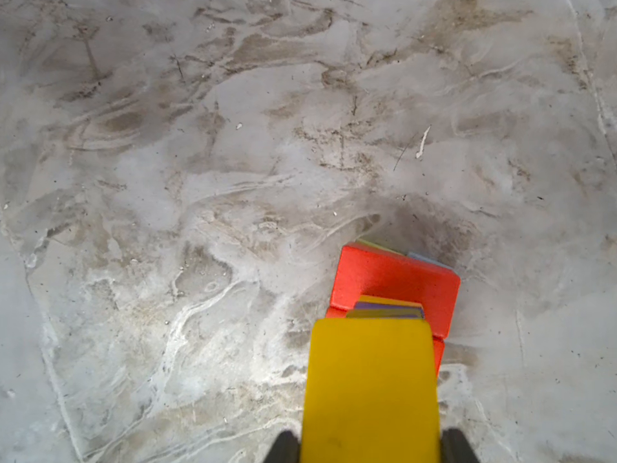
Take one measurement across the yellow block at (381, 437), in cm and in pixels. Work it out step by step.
Physical size ≈ 2.7 cm
Edges: (302, 437), (439, 437)
Size in pixels = 439 - 302 = 137 px
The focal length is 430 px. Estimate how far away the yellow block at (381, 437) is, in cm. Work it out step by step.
Depth = focal length × physical size / size in pixels = 430 × 2.7 / 137 = 8.5 cm
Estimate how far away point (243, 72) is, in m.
0.264
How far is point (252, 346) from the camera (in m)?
0.261
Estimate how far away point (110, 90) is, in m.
0.269
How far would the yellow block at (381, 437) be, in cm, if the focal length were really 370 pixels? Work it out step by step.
Depth = focal length × physical size / size in pixels = 370 × 2.7 / 137 = 7.3 cm
